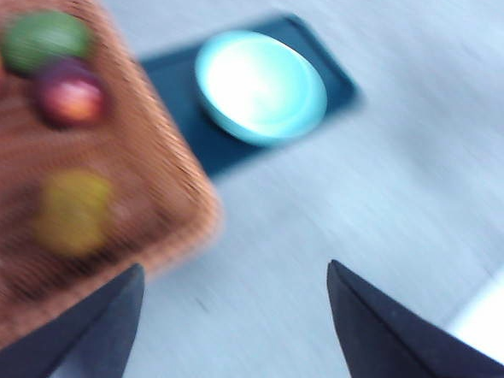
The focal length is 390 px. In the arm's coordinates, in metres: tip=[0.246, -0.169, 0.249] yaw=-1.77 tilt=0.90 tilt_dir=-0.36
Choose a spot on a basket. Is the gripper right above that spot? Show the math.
Basket: pixel (17, 286)
Spot straight below the gripper: (182, 355)
Gap right in the picture ≈ -0.130 m
Gap up in the picture ≈ 0.045 m
Picture right, in the arm's axes = (cos(yaw), sin(yaw)) = (cos(-1.77), sin(-1.77)) = (-0.198, -0.980)
Picture up, in the arm's axes = (-sin(yaw), cos(yaw)) = (0.980, -0.198)
Move = gap right · picture right + gap up · picture up = -0.130 · (-0.198, -0.980) + 0.045 · (0.980, -0.198) = (0.070, 0.118) m
Target = tip + move = (0.246, -0.169) + (0.070, 0.118) = (0.316, -0.051) m
Distance to move = √(0.070² + 0.118²) = 0.137 m
Lined up (within 0.02 m)? 0.137 ≥ 0.02, so no
